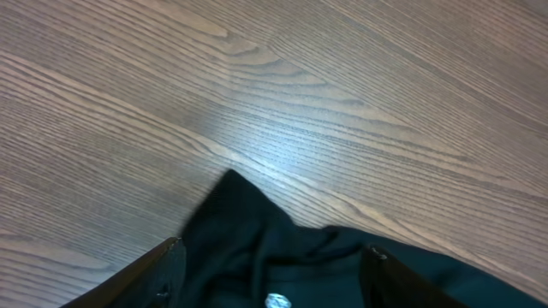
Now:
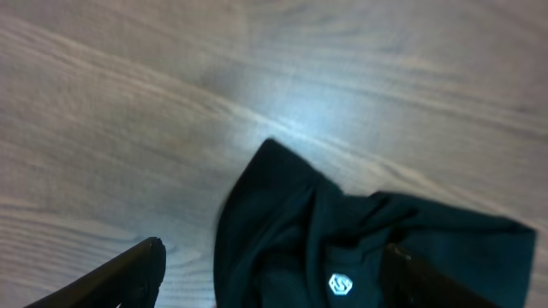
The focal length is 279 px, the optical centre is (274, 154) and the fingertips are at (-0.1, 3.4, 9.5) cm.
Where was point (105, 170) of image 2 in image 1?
[84, 200]
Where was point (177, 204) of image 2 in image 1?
[149, 233]
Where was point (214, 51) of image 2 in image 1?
[198, 95]
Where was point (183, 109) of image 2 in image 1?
[165, 145]
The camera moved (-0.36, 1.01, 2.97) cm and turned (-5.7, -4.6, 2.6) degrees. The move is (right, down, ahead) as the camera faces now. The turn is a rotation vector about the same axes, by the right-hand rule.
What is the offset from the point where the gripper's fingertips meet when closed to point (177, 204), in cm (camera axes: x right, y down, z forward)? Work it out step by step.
Same point in image 1: (149, 233)
Lens distortion: small
Corrected for the turn = (149, 233) rotated by (5.7, 4.6, -2.6) degrees = (180, 207)
Disparity in x = 180 − 177 = 3 px, too small to triangulate
Estimated depth ≈ 28.7 cm
Right of the camera = (x − centre x) × depth / focal length = (177 − 274) × 28.7 / 279 = -10.0 cm
Down from the camera = (y − centre y) × depth / focal length = (204 − 154) × 28.7 / 279 = 5.1 cm
Offset = (right, down, depth) − fingertips = (-10.0, 5.1, 28.7) − (-0.1, 3.4, 9.5) = (-9.9, 1.7, 19.2) cm
Between the fingers? no
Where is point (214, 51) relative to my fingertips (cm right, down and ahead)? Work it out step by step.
Same point in image 1: (198, 95)
Lens distortion: small
Corrected for the turn = (198, 95) rotated by (5.7, 4.6, -2.6) degrees = (217, 70)
Disparity in y = 70 − 51 = 19 px
Pixels from centre = 70 − 154 = -84 px
Depth = (focal length × move down − pixels from centre × move ahead) / disparity = (279 × 1.01 − (-84) × 2.97) / 19 = (281.79 − (-249.48)) / 19 = 531.27 / 19 = 28.0 cm
Right of the camera = (x − centre x) × depth / focal length = (214 − 274) × 28.0 / 279 = -6.0 cm
Down from the camera = (y − centre y) × depth / focal length = (51 − 154) × 28.0 / 279 = -10.3 cm
Offset = (right, down, depth) − fingertips = (-6.0, -10.3, 28.0) − (-0.1, 3.4, 9.5) = (-5.9, -13.7, 18.5) cm
Between the fingers? no
